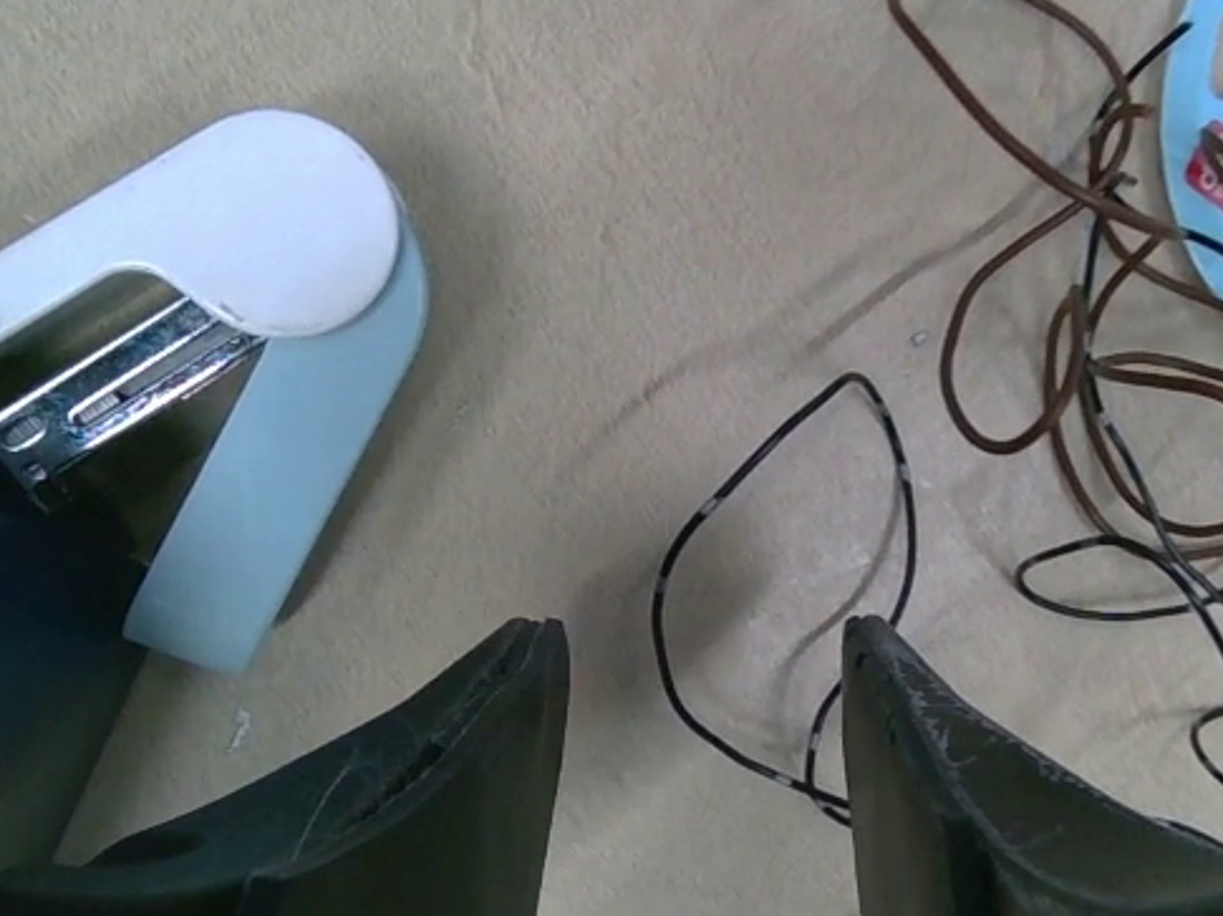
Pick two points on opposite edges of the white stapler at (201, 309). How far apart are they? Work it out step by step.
True span ~ 5.0 cm
Edges: (79, 460), (344, 135)
Span in pixels = sqrt((344 - 79)**2 + (460 - 135)**2) = 419 px
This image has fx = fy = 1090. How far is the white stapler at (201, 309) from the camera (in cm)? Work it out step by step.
Distance = focal length * true span / span in pixels = 1090 * 5.0 / 419 = 13.0 cm
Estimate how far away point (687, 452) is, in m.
0.167
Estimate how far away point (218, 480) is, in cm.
12.8
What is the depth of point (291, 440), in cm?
13.0
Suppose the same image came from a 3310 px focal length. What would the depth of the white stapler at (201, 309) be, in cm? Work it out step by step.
Distance = focal length * true span / span in pixels = 3310 * 5.0 / 419 = 39.5 cm
